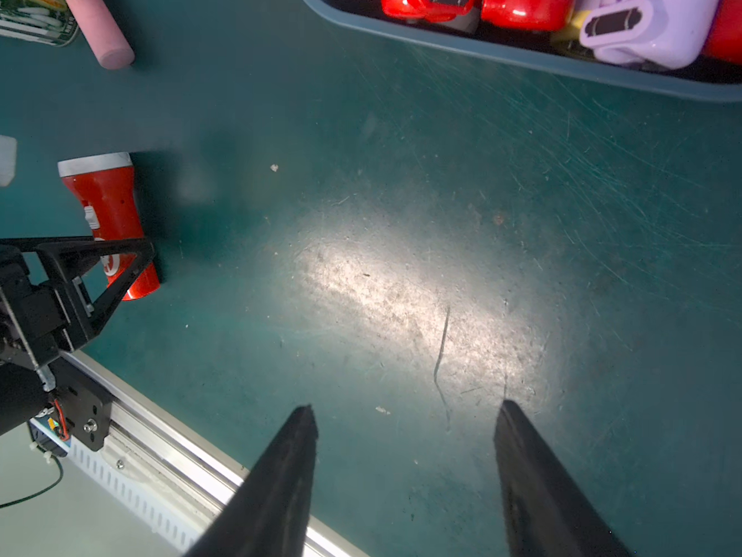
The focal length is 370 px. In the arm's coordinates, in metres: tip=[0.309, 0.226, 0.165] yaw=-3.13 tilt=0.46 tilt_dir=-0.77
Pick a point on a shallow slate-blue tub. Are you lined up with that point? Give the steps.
Shallow slate-blue tub: at (710, 81)
Where the gripper would land: (482, 275)
Gap right in the image ≈ 0.090 m
Gap up in the image ≈ 0.096 m
Image right, in the arm's axes = (cos(yaw), sin(yaw)) = (cos(-3.13), sin(-3.13)) = (-1.000, -0.012)
Image up, in the arm's axes = (-sin(yaw), cos(yaw)) = (0.012, -1.000)
Move = gap right × image right + gap up × image up = 0.090 × (-1.000, -0.012) + 0.096 × (0.012, -1.000) = (-0.089, -0.097) m
Target = tip + move = (0.309, 0.226) + (-0.089, -0.097) = (0.220, 0.129) m
Distance to move = √((-0.089)² + (-0.097)²) = 0.132 m
Lined up (within 0.02 m)? 0.132 ≥ 0.02, so no
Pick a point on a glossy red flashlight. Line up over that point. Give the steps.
Glossy red flashlight: at (97, 176)
Where the gripper would land: (482, 275)
Gap right in the image ≈ -0.291 m
Gap up in the image ≈ 0.056 m
Image right, in the arm's axes = (cos(yaw), sin(yaw)) = (cos(-3.13), sin(-3.13)) = (-1.000, -0.012)
Image up, in the arm's axes = (-sin(yaw), cos(yaw)) = (0.012, -1.000)
Move = gap right × image right + gap up × image up = -0.291 × (-1.000, -0.012) + 0.056 × (0.012, -1.000) = (0.292, -0.053) m
Target = tip + move = (0.309, 0.226) + (0.292, -0.053) = (0.601, 0.173) m
Distance to move = √(0.292² + (-0.053)²) = 0.297 m
Lined up already (within 0.02 m)? 0.297 ≥ 0.02, so no
